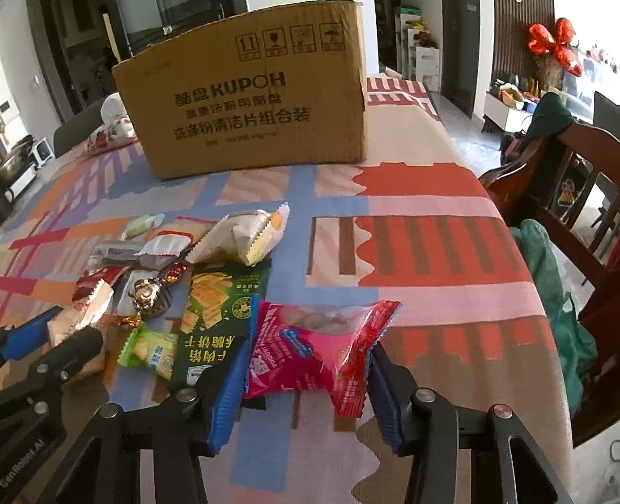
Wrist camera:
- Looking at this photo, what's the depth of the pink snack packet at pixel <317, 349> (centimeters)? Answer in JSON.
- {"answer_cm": 10.5}
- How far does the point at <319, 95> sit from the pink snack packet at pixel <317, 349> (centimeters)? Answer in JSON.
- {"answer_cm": 18.9}
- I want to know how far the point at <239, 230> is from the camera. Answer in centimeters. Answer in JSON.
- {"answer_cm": 15.6}
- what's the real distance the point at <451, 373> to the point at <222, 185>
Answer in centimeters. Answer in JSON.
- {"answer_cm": 23.9}
